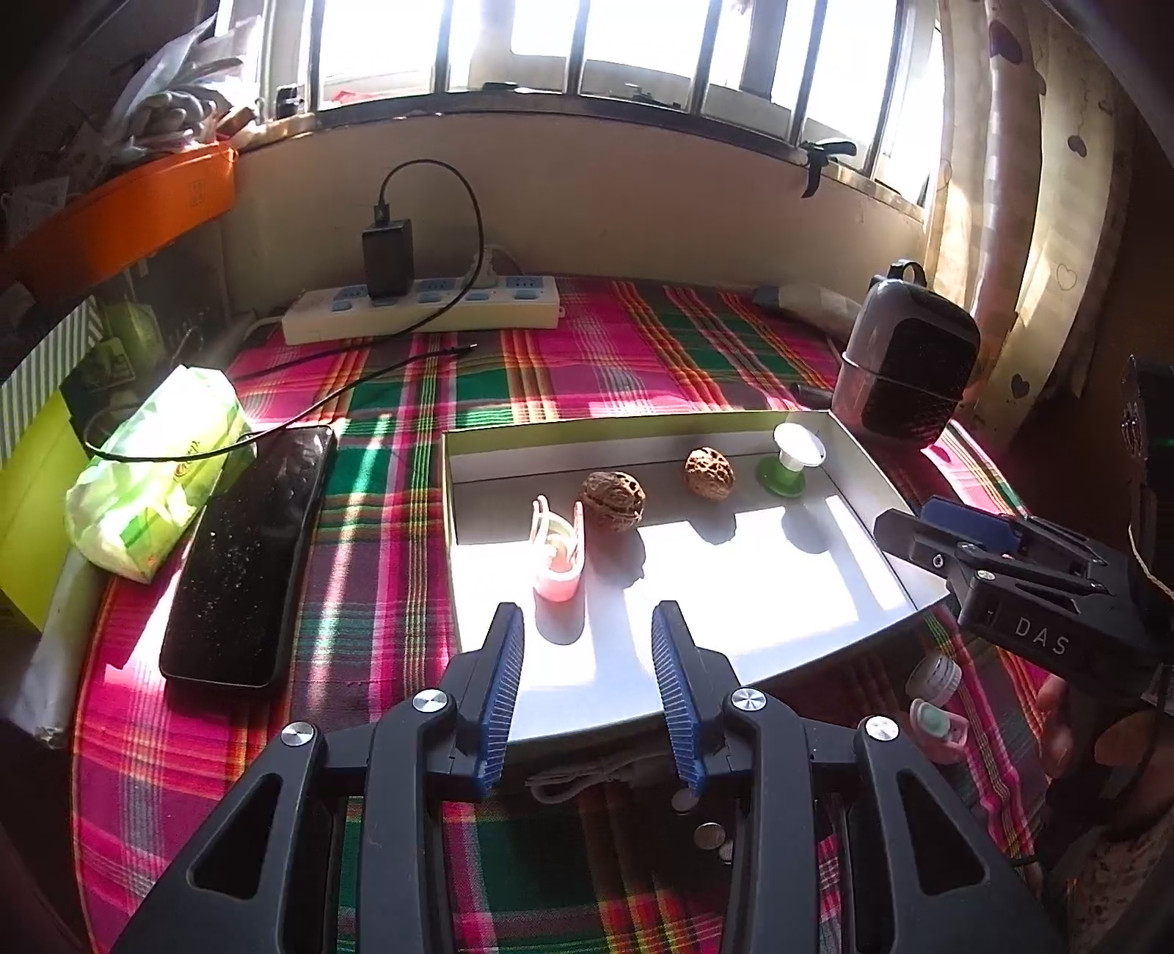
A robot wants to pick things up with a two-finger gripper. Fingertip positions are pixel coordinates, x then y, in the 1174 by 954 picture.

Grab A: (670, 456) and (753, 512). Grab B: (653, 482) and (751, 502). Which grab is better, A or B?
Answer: B

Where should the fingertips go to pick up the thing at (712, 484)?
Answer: [[651, 505], [745, 475]]

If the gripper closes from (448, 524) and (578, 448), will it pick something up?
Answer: No

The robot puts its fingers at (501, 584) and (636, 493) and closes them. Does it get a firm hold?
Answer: Yes

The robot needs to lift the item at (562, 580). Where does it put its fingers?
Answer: [[523, 498], [615, 564]]

